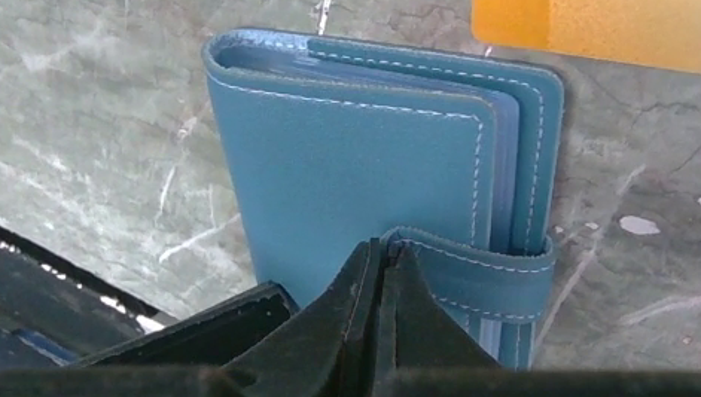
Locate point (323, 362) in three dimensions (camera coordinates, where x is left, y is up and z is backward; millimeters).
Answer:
(3, -20, -80)

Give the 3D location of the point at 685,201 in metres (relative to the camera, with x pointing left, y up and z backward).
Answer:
(-0.072, -0.001, -0.133)

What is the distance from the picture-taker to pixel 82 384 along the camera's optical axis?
0.113 feet

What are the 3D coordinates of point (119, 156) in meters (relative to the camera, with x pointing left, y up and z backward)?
(0.071, 0.013, -0.207)

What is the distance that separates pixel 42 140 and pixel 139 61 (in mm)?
63

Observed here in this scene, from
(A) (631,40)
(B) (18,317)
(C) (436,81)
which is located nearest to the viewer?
(A) (631,40)

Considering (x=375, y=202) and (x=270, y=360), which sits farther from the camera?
(x=375, y=202)

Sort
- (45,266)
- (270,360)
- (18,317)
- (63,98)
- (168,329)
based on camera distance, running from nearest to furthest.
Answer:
(270,360)
(168,329)
(63,98)
(45,266)
(18,317)

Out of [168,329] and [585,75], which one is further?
[168,329]

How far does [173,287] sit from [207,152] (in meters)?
0.074

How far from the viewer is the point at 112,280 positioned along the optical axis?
257 mm

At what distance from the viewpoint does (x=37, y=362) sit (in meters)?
0.321

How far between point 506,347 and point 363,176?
0.059 meters

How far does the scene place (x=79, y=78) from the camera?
192 millimetres

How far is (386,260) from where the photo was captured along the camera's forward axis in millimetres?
129

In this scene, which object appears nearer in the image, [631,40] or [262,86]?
[631,40]

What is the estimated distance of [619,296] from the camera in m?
0.157

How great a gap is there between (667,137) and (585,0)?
0.034 m

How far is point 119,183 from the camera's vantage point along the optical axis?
21.6 cm

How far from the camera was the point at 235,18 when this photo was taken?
0.154m

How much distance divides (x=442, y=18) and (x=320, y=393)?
90 millimetres

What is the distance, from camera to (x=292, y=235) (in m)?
0.171

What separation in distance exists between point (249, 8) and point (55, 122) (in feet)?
0.302
